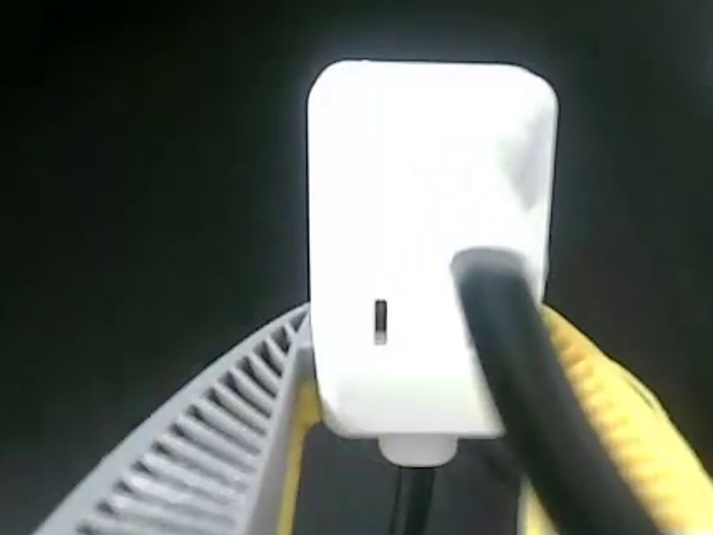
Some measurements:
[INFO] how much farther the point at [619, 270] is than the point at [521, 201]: 91 mm
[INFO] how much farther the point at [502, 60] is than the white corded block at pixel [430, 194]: 117 mm
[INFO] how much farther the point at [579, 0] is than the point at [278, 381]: 108 mm
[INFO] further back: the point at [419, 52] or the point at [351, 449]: the point at [419, 52]
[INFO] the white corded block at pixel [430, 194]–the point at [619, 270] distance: 106 mm
